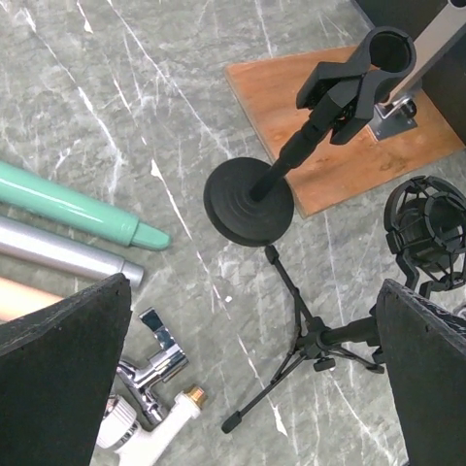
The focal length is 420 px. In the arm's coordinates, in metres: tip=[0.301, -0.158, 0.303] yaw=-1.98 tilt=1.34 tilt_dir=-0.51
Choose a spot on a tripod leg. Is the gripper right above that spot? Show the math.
Tripod leg: pixel (236, 417)
Where the gripper would land: (141, 368)
Error right in the picture ~ 0.093 m
Error up in the picture ~ -0.039 m
Picture right, in the arm's axes = (cos(yaw), sin(yaw)) = (cos(-1.98), sin(-1.98)) = (-0.398, -0.917)
Picture up, in the arm's axes = (-sin(yaw), cos(yaw)) = (0.917, -0.398)
Move = error right * picture right + error up * picture up = 0.093 * (-0.398, -0.917) + (-0.039) * (0.917, -0.398) = (-0.073, -0.070) m
Target = tip + move = (0.301, -0.158) + (-0.073, -0.070) = (0.228, -0.228) m
Distance to move = sqrt((-0.073)**2 + (-0.070)**2) = 0.101 m
Lined up (within 0.02 m)? 0.101 >= 0.02, so no
